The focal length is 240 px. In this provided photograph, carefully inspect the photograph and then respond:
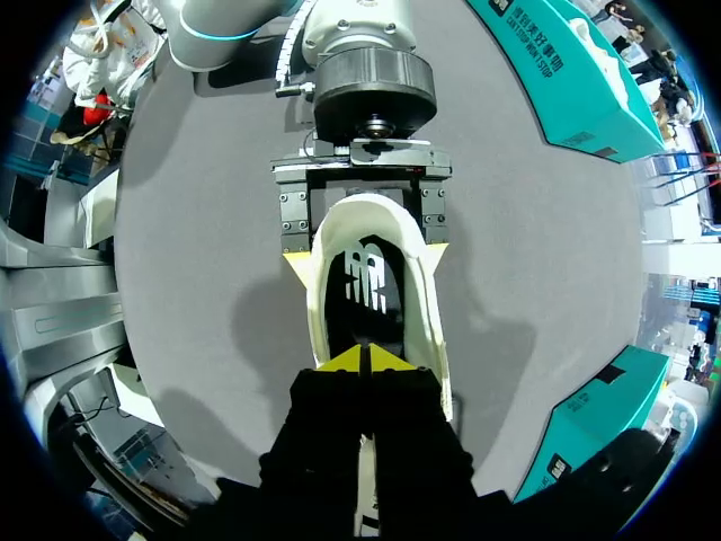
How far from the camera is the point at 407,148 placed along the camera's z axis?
0.506 feet

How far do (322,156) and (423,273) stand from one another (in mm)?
110

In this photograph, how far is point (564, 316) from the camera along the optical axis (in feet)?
0.75

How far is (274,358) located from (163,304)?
152mm

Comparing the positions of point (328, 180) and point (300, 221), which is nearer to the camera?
point (300, 221)

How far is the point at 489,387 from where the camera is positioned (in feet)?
0.73

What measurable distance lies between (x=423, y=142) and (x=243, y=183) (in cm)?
17.0

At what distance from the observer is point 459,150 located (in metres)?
0.22

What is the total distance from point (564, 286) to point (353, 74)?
32.2 cm

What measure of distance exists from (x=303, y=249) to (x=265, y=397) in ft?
0.57

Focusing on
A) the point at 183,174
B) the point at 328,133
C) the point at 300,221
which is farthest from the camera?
the point at 183,174

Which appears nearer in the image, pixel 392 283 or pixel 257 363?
pixel 392 283

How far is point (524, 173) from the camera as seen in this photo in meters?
0.22

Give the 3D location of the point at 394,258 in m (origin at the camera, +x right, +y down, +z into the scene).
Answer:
(0.021, -0.001, 0.172)

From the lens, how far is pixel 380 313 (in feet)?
0.57

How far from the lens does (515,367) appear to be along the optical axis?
0.22 meters

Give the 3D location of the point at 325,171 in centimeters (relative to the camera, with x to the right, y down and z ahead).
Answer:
(-3.1, -6.7, 17.2)

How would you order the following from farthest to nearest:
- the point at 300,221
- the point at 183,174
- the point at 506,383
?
the point at 506,383
the point at 183,174
the point at 300,221

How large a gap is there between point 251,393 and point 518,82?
53.6 centimetres

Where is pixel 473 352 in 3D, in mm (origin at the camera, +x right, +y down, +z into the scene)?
(114, 98, 221)

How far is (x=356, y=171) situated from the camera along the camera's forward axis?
20.4 centimetres

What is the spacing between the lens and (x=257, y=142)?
0.21 metres

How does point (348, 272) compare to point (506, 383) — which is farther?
point (506, 383)
